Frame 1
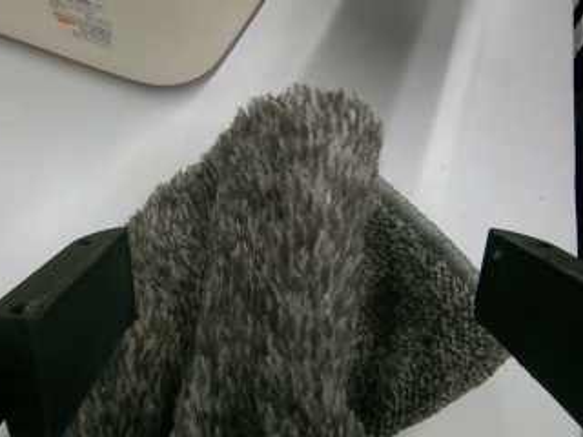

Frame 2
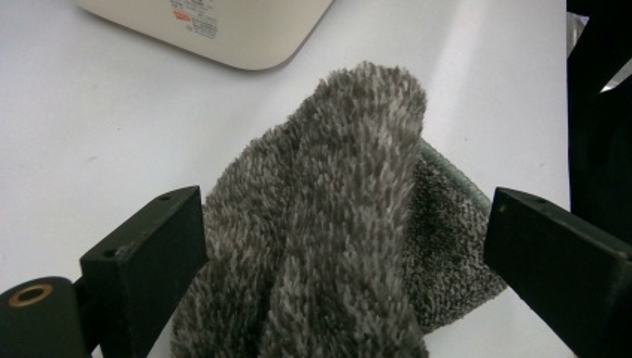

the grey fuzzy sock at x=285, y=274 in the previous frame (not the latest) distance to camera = 7.9 cm.
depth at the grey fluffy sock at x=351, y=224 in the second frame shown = 8.6 cm.
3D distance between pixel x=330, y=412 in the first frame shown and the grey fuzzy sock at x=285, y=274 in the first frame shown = 2.7 cm.
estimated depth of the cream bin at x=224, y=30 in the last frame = 17.8 cm.
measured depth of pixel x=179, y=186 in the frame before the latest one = 12.5 cm.
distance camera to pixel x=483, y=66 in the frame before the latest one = 23.8 cm.
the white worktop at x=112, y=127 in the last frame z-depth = 18.1 cm.
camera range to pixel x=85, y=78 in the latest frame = 19.6 cm.
